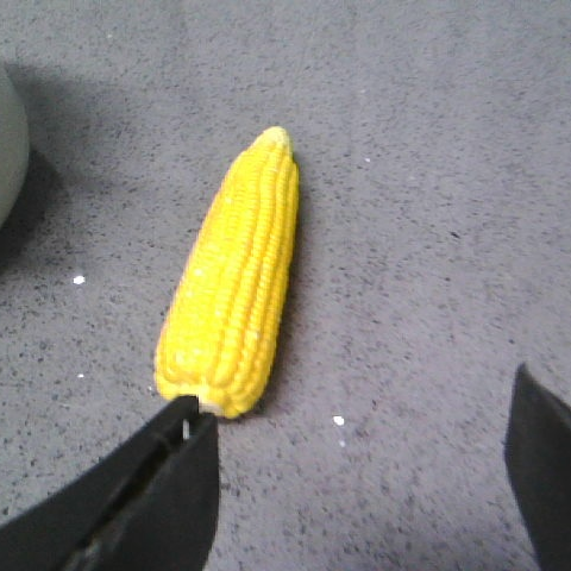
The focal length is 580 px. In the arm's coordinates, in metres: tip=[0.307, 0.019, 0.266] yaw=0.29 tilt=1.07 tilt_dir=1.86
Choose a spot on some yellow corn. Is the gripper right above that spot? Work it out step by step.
Yellow corn: pixel (214, 353)
Spot straight below the gripper: below the image
Error right in the image ~ -0.059 m
Error up in the image ~ 0.081 m
Image right, in the arm's axes = (cos(yaw), sin(yaw)) = (cos(0.29), sin(0.29)) = (0.958, 0.286)
Image up, in the arm's axes = (-sin(yaw), cos(yaw)) = (-0.286, 0.958)
Move = error right * image right + error up * image up = -0.059 * (0.958, 0.286) + 0.081 * (-0.286, 0.958) = (-0.080, 0.061) m
New position = tip + move = (0.307, 0.019) + (-0.080, 0.061) = (0.227, 0.080) m
Length of the move = sqrt((-0.080)**2 + 0.061**2) = 0.101 m
Lined up (within 0.02 m)? 0.101 >= 0.02, so no
